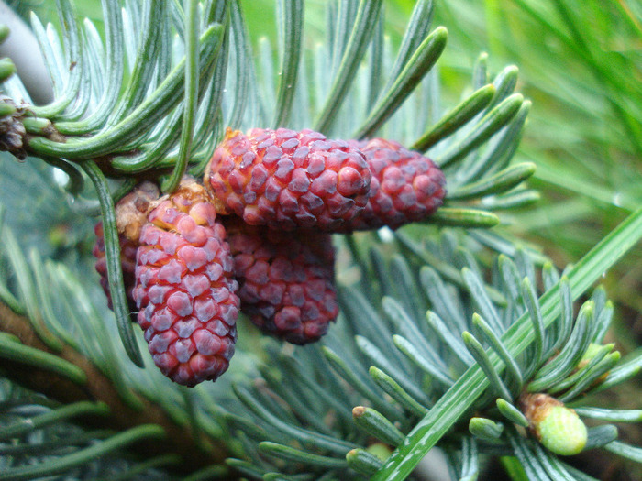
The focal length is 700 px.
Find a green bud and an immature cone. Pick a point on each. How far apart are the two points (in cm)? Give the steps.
Green bud: pixel (554, 424), depth ≈ 7.0 cm
Immature cone: pixel (187, 287), depth ≈ 6.6 cm
Gap across the image ≈ 3.8 cm
Depth gap = 7.0 − 6.6 = 0.4 cm
Distance = √(gap across the image² + depth gap²) = √(3.8² + 0.4²) = 3.8 cm
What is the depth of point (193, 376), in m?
0.07
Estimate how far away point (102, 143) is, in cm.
6.7
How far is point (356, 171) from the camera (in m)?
0.07
